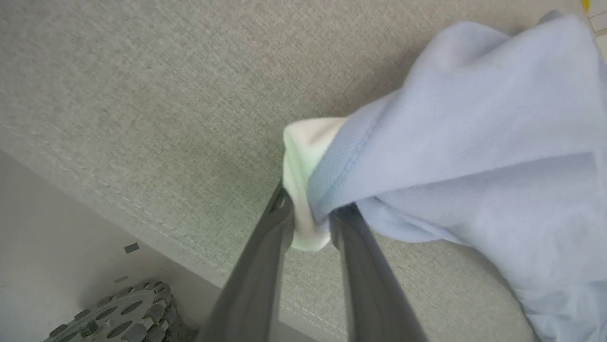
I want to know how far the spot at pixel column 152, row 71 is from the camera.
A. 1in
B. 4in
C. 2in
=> B
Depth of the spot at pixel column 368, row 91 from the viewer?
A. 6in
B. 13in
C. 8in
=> A
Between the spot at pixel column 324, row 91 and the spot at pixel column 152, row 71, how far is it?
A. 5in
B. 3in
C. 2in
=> B
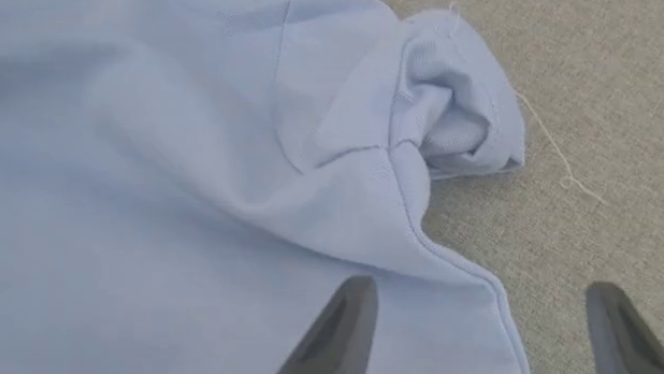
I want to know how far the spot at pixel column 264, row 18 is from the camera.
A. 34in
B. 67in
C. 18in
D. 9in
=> D
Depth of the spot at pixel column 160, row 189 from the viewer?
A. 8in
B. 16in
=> A
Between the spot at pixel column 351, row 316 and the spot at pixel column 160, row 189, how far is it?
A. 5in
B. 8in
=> A
